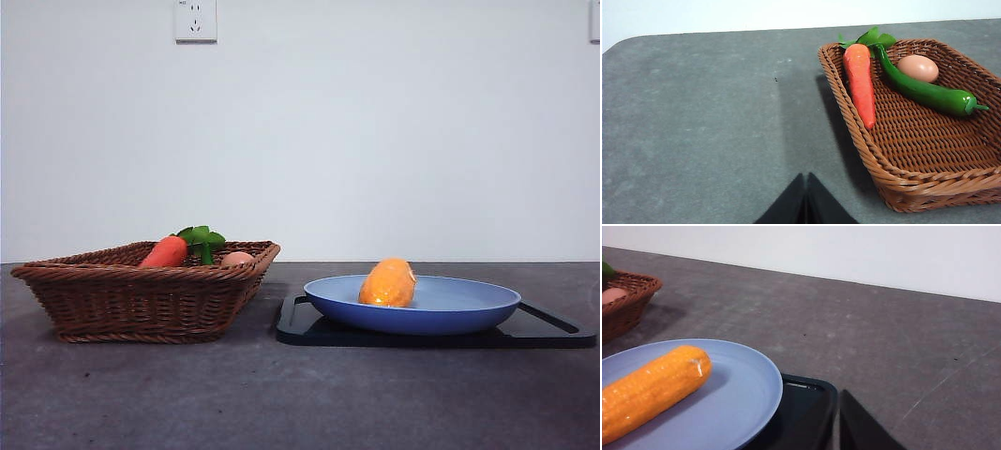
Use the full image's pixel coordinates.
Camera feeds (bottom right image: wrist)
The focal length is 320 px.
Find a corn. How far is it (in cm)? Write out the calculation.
Location: (650, 391)
Opposite edges: (637, 370), (661, 412)
Span in the image = √((661 − 637)² + (412 − 370)²) = 48 px
Actual span ≈ 4.3 cm
Distance = focal length × actual span ÷ span in the image = 320 × 4.3 ÷ 48 = 28.7 cm
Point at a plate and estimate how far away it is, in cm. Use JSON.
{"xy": [735, 419], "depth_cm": 30.5}
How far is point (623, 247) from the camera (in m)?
0.81
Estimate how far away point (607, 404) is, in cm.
25.6
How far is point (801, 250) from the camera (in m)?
0.73
